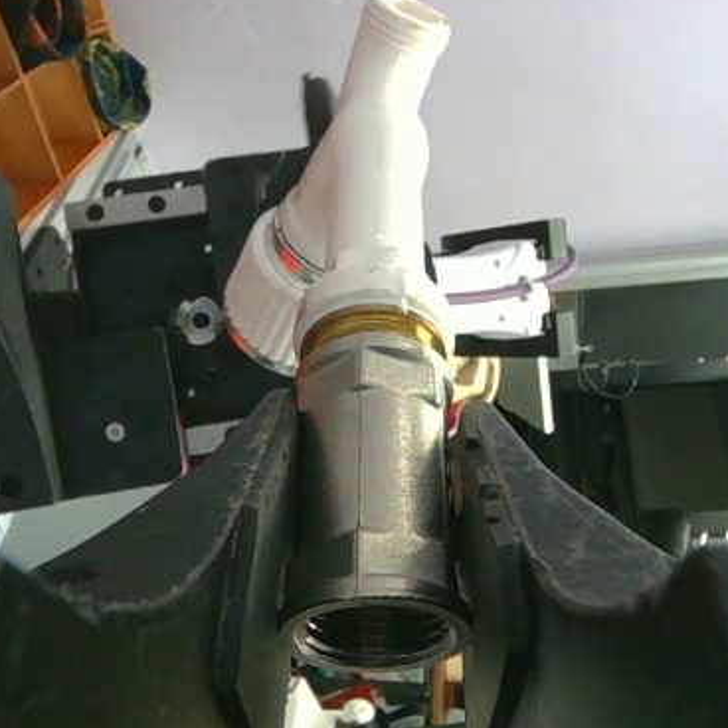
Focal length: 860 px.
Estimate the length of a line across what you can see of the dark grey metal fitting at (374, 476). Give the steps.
Real size ~ 4.7 cm
Edge pixels: (374, 333), (374, 669)
Apparent size = 669 - 333 = 336 px
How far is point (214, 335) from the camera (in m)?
0.284
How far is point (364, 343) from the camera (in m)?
0.131
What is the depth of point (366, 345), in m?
0.130
